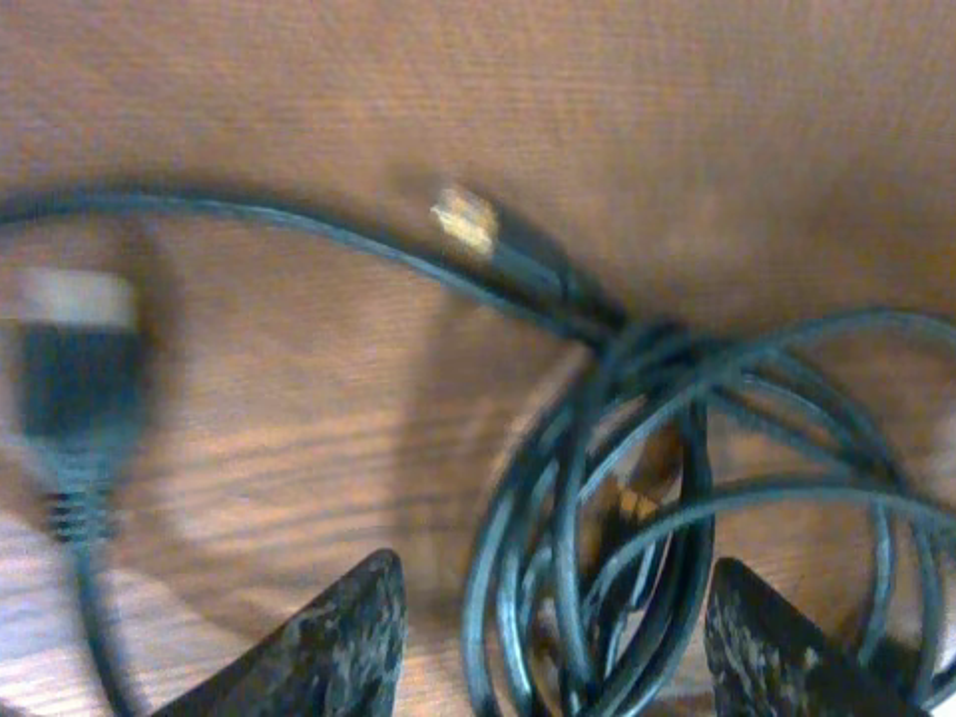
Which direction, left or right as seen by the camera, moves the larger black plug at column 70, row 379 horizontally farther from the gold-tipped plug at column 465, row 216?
Left.
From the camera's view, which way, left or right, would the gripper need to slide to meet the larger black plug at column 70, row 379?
Left.
